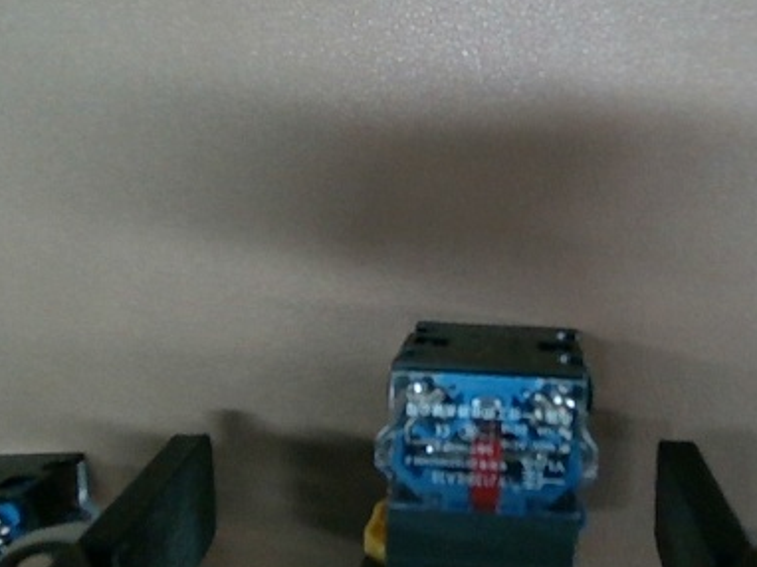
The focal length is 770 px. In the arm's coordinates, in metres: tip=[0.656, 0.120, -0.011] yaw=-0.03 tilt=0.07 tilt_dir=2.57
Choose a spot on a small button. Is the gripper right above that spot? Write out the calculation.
Small button: pixel (484, 464)
Going straight down, the gripper lands at: (441, 460)
Offset right in the image ~ 0.012 m
Offset up in the image ~ 0.016 m
Image right, in the arm's axes = (cos(yaw), sin(yaw)) = (cos(-0.03), sin(-0.03)) = (1.000, -0.030)
Image up, in the arm's axes = (-sin(yaw), cos(yaw)) = (0.030, 1.000)
Move = offset right * image right + offset up * image up = 0.012 * (1.000, -0.030) + 0.016 * (0.030, 1.000) = (0.012, 0.016) m
Target = tip + move = (0.656, 0.120) + (0.012, 0.016) = (0.668, 0.136) m
Length of the move = sqrt(0.012**2 + 0.016**2) = 0.02000 m
Lined up (within 0.02 m)? 0.02000 >= 0.02, so no
